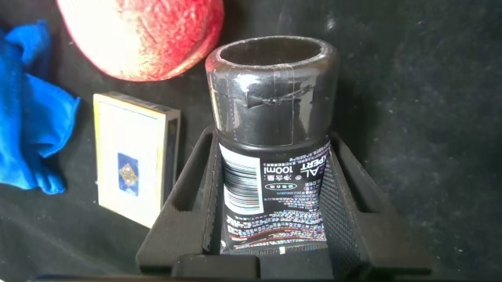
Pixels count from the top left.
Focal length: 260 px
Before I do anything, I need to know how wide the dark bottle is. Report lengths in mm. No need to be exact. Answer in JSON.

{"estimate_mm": 47}

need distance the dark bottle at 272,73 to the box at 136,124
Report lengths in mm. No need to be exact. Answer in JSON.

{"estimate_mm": 119}

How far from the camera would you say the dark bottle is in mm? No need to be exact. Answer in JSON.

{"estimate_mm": 90}

